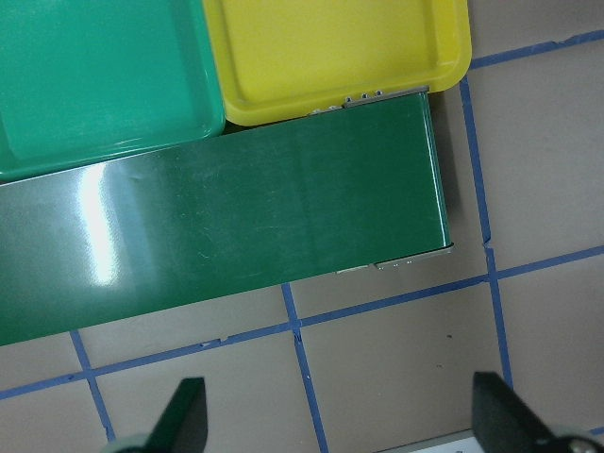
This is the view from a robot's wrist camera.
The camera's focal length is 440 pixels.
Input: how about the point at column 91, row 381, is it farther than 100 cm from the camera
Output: No.
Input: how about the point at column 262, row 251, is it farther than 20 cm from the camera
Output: Yes.
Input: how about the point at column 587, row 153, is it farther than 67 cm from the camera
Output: No.
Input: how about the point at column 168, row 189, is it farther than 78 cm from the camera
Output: No.
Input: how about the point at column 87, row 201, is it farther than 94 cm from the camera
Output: No.
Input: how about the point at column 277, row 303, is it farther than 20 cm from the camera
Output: Yes.
